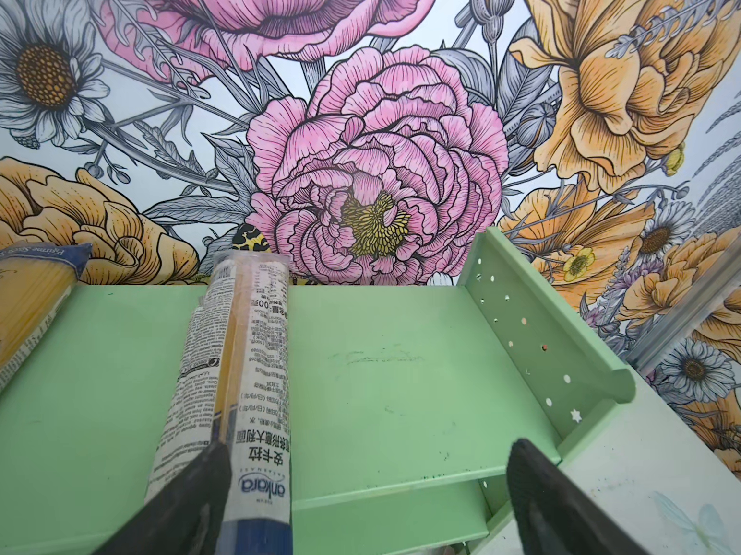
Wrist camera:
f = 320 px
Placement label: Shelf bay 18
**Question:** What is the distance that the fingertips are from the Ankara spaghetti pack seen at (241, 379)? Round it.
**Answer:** 6 inches.

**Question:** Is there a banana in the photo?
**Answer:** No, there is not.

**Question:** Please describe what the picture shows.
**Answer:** The picture shows packs of pasta on a green shelf in front of a wall covered with large pink, orange and grey illustrated flowers, with dark gripper fingers in the foreground.

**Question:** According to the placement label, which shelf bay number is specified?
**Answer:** The label specifies shelf bay 18.

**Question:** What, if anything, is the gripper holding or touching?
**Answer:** It does not appear to be holding anything.

